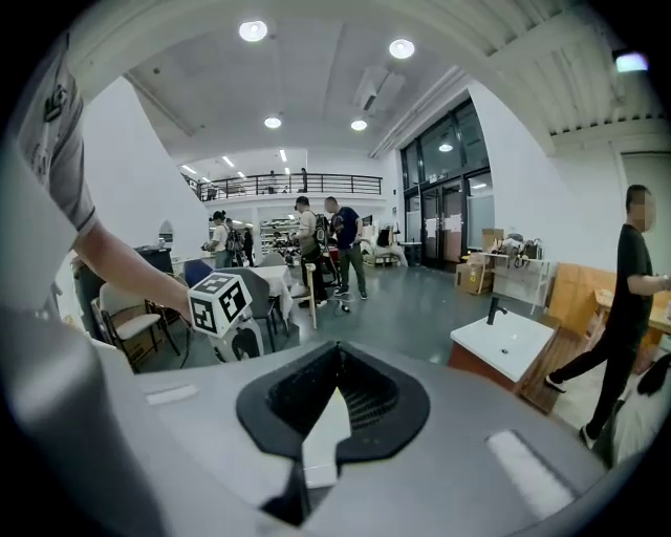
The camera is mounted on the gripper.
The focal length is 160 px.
Between the surface at [354, 294] and the surface at [255, 351], the distance is 2.55 meters.
The surface at [255, 351] lies at roughly 0.27 meters from the camera.
Measured from the camera, the farther of the surface at [259, 211] and the surface at [354, 294] is the surface at [259, 211].
The surface at [396, 216] sits 5.51 meters from the camera.
The range from the camera to the surface at [459, 278] is 2.54 meters.
The surface at [348, 331] appears at a camera distance of 1.62 meters.
The depth of the surface at [483, 260] is 2.21 meters.
In the real scene, the surface at [348, 331] and the surface at [459, 278] are separated by 2.38 meters, point to point.
